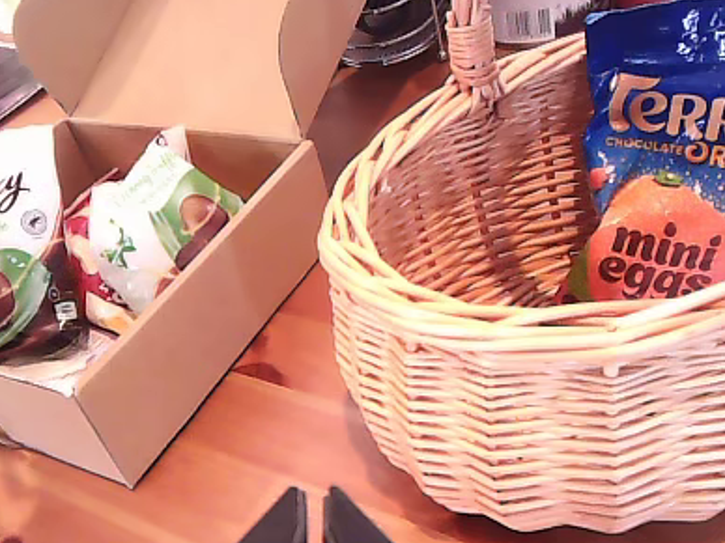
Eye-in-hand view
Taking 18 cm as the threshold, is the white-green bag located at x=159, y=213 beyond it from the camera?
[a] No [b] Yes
b
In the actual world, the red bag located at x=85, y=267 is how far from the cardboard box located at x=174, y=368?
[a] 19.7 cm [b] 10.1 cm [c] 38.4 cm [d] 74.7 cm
b
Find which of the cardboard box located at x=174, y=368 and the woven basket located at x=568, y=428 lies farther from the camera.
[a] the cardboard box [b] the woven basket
a
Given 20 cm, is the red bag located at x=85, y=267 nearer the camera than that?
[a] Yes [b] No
b
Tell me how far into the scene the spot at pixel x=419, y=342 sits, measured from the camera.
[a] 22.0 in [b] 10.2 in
b
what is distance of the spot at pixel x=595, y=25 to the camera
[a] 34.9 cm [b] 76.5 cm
a
